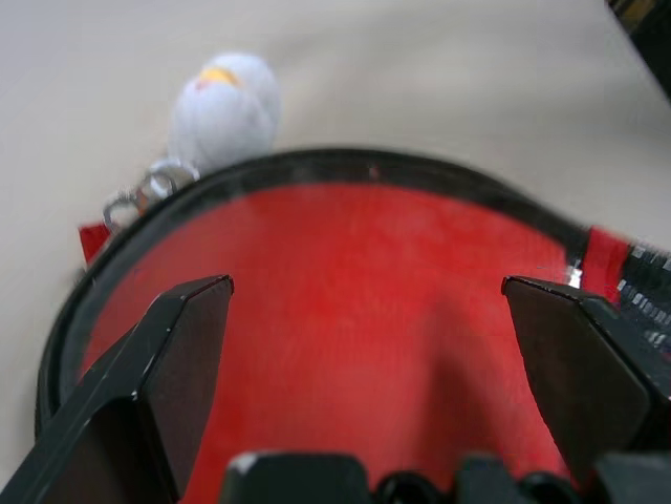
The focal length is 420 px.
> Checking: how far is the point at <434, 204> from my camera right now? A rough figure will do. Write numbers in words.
Seven inches.
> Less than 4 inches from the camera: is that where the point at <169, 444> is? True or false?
True.
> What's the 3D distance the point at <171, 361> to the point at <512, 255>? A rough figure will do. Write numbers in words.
Five inches.
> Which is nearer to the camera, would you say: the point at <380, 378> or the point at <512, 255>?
The point at <380, 378>.
